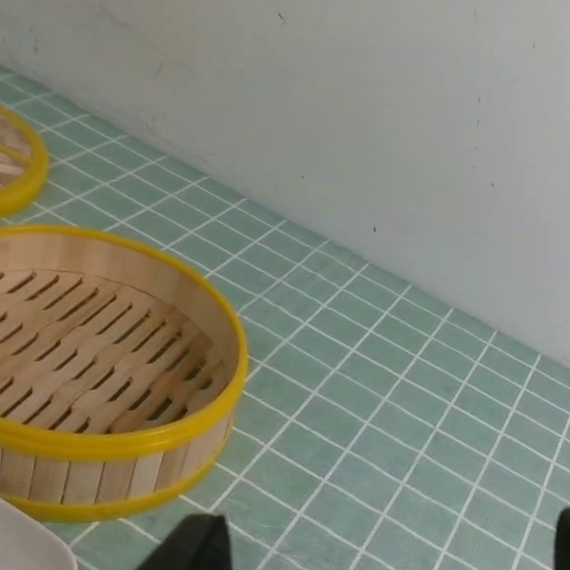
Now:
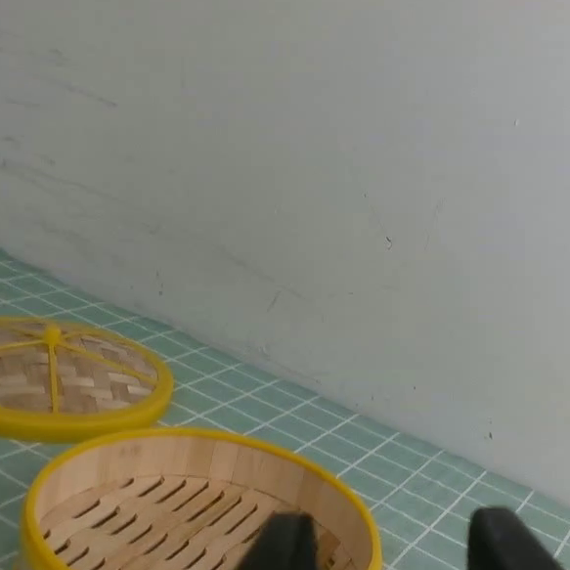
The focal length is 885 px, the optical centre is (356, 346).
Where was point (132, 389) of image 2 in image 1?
[3, 168]
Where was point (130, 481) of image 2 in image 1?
[0, 276]
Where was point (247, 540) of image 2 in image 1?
[120, 340]
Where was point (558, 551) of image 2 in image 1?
[426, 349]
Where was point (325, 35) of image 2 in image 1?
out of view
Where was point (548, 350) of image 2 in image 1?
[435, 150]
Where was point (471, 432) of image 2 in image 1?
[356, 224]
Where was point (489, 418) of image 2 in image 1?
[373, 212]
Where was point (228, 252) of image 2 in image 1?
[109, 12]
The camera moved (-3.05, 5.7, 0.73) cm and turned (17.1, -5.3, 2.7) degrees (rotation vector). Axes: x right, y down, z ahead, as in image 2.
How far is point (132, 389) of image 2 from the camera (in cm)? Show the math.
Same point in image 1: (3, 168)
Lens distortion: small
Corrected for the turn = (3, 168) rotated by (-17.1, 5.3, -2.7) degrees = (97, 450)
Parallax in y = 450 − 389 = 61 px
Pixels from centre = 450 − 346 = 104 px
Depth = (focal length × move down − pixels from centre × move ahead) / parallax = (885 × 5.7 − 104 × 0.73) / 61 = (5044.5 − 75.92) / 61 = 4968.58 / 61 = 81.5 cm
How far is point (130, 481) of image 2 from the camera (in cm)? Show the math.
Same point in image 1: (0, 276)
Lens distortion: small
Corrected for the turn = (0, 276) rotated by (-17.1, 5.3, -2.7) degrees = (89, 557)
Parallax in y = 557 − 481 = 76 px
Pixels from centre = 557 − 346 = 211 px
Depth = (focal length × move down − pixels from centre × move ahead) / parallax = (885 × 5.7 − 211 × 0.73) / 76 = (5044.5 − 154.03) / 76 = 4890.47 / 76 = 64.3 cm
